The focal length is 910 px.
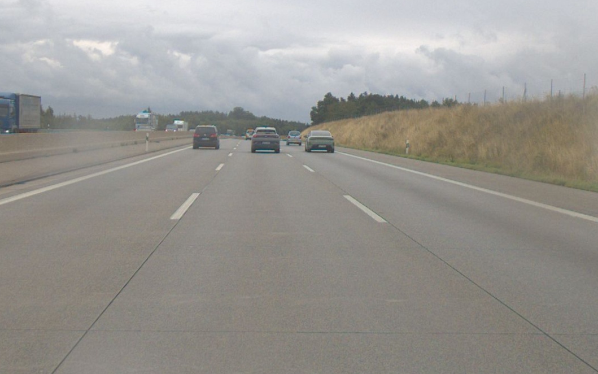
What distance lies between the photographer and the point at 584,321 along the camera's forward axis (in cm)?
759

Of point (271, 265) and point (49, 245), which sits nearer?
point (271, 265)

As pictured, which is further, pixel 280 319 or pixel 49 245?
pixel 49 245

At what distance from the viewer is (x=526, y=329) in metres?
7.14

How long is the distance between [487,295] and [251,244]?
4.22 meters

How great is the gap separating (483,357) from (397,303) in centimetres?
197

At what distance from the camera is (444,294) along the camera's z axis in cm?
866

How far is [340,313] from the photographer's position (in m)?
7.70

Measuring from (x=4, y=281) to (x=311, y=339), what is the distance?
385 centimetres

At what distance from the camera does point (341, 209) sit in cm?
1732

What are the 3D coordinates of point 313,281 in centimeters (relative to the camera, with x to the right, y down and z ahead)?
(14, 90, 928)

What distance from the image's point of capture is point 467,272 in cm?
996

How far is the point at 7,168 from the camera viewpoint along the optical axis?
28137 mm

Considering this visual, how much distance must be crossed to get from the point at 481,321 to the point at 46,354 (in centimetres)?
344

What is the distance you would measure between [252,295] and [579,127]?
3640 centimetres

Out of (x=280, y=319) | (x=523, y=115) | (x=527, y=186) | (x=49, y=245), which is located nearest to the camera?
(x=280, y=319)

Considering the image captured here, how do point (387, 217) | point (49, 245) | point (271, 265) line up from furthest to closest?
point (387, 217) > point (49, 245) > point (271, 265)

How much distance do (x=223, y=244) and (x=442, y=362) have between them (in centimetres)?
623

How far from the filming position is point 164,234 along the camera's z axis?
13.2m

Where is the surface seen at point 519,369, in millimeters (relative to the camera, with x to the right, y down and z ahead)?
(1428, 1125, 6022)

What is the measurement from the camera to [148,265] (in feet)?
33.5

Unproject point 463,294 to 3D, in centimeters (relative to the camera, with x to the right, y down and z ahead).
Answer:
(155, 95, 868)

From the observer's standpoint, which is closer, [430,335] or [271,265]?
[430,335]
